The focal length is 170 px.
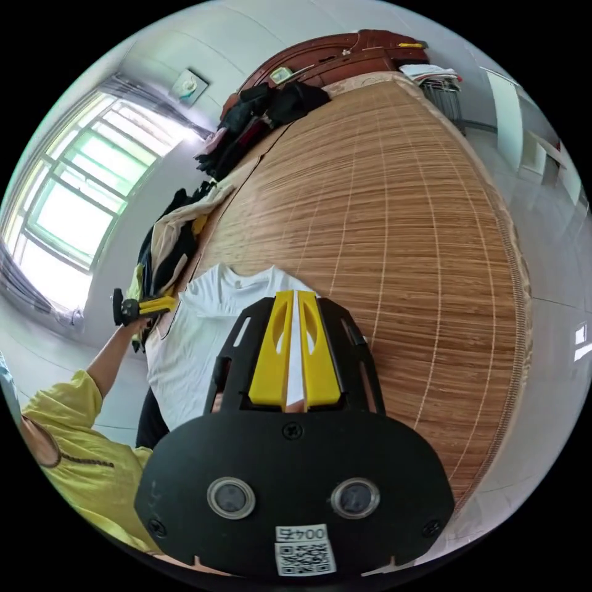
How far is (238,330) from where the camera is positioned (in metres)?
0.086

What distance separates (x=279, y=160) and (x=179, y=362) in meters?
0.706

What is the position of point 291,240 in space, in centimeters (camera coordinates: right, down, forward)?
(-1.0, -10.7, 29.2)

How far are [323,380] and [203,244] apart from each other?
0.649 meters

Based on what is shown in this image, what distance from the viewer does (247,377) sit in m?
0.065

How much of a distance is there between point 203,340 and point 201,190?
42.98 inches

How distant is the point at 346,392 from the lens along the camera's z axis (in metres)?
0.060

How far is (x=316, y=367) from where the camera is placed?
0.070m

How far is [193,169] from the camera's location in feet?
4.660

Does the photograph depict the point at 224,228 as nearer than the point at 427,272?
No

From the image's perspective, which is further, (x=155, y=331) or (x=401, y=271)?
(x=155, y=331)

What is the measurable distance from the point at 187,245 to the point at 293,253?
1.794 feet

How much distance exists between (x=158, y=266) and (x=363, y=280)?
0.751 metres

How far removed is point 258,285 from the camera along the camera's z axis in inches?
11.45

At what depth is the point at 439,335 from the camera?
130mm

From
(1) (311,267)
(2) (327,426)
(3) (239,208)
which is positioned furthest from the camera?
(3) (239,208)

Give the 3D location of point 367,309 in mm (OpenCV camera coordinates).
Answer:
(78, 10, 183)

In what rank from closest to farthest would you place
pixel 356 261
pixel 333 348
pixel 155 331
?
pixel 333 348 < pixel 356 261 < pixel 155 331

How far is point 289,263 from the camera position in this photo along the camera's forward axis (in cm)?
27.6

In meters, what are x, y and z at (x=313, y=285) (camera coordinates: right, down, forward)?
(0.022, -0.021, 0.234)

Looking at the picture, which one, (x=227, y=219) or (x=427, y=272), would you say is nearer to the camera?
(x=427, y=272)

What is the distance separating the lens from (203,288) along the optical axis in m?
0.415

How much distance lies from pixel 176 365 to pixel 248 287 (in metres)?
0.293
